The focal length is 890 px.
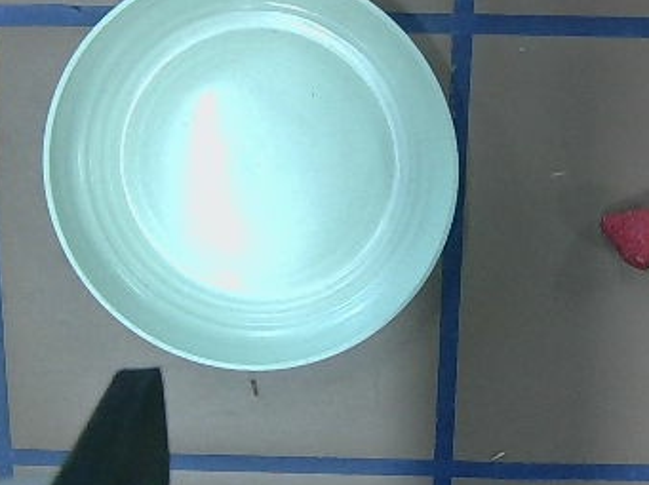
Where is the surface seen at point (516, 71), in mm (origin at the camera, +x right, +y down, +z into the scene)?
(93, -83, 424)

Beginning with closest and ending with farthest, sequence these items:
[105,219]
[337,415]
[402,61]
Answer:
[402,61] < [105,219] < [337,415]

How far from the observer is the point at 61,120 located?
1.389 ft

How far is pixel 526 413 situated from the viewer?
1.553 feet

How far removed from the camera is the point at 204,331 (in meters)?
0.45

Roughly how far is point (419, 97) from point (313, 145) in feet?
0.19

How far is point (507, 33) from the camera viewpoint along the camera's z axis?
0.42 m

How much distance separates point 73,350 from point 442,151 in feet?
0.72

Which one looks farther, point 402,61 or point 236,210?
point 236,210

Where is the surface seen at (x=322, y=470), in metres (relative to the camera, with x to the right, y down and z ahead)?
(-0.001, 0.122, 0.489)

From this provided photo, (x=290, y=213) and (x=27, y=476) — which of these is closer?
(x=290, y=213)

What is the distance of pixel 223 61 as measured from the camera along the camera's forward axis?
0.43 metres

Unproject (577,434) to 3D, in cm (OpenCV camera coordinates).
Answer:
(13.4, 10.2, 47.5)

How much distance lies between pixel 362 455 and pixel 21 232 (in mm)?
212

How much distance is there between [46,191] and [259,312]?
11.9 cm

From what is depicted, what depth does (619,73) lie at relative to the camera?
42.1cm

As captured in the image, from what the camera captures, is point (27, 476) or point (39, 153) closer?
point (39, 153)

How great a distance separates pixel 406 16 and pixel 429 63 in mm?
25

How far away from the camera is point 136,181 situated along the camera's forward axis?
444mm

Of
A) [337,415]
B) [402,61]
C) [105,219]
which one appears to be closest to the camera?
[402,61]

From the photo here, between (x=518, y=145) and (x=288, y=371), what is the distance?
167 millimetres

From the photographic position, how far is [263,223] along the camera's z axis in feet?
1.47

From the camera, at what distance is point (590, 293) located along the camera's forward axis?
453 mm
